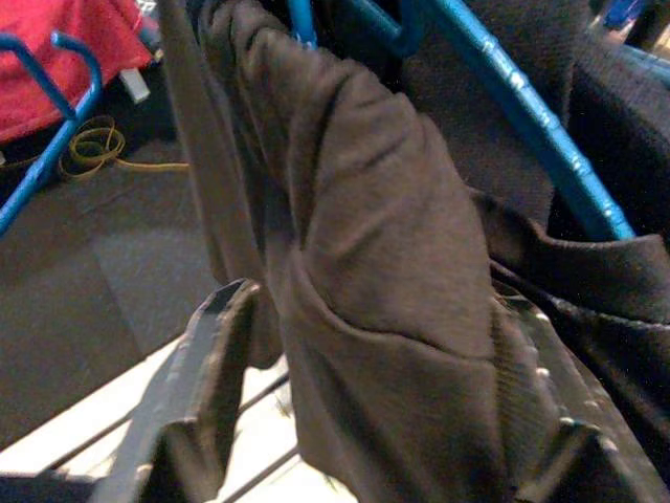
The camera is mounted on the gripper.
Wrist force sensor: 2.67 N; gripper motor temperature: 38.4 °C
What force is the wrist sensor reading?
The wrist force sensor reads 2.67 N.
Between the black garment at pixel column 377, row 262 and point column 434, row 182, what's the distance, in mm?
19
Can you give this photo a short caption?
Gripper at a dark brown garment
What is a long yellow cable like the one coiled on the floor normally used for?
Carrying power or data
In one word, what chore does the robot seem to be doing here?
Laundry
